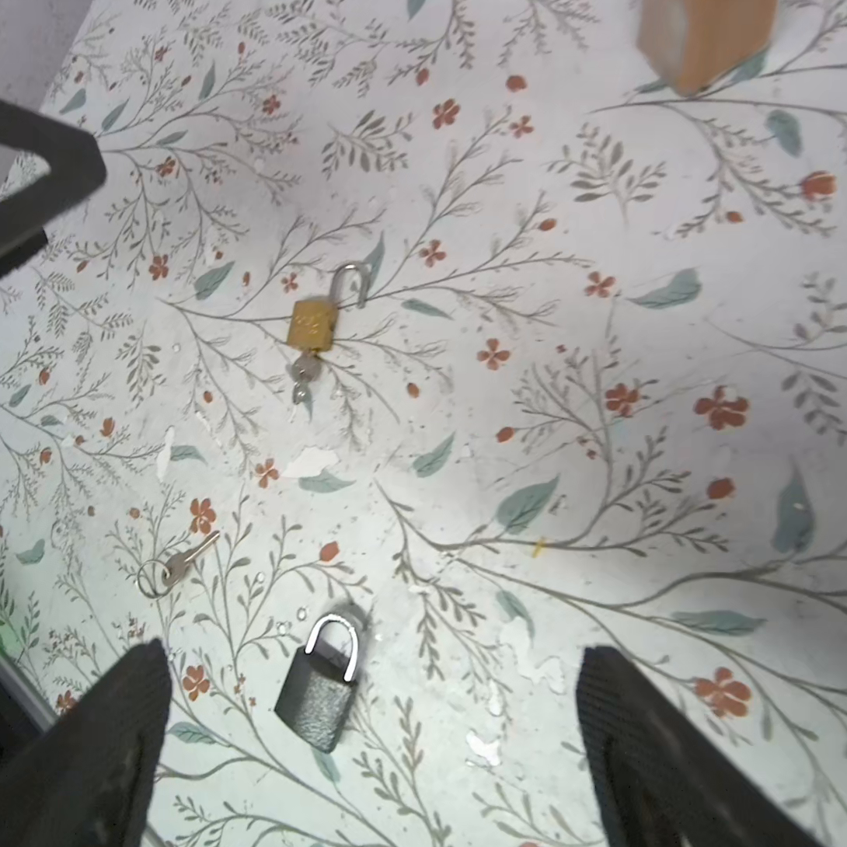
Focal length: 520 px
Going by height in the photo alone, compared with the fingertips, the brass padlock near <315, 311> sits higher.
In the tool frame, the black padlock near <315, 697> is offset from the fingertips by 2.5 centimeters left, 13.2 centimeters down and 8.4 centimeters forward.
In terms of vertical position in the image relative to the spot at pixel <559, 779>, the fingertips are further up.
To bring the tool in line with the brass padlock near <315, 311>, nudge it left.
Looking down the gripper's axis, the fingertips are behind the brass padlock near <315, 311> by 20.5 centimeters.
